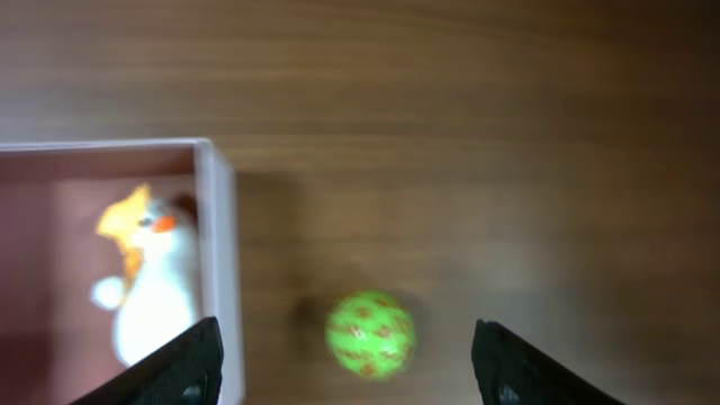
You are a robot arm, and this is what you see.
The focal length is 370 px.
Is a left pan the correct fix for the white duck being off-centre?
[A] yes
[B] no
[A] yes
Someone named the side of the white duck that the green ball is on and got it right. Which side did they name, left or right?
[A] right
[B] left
[A] right
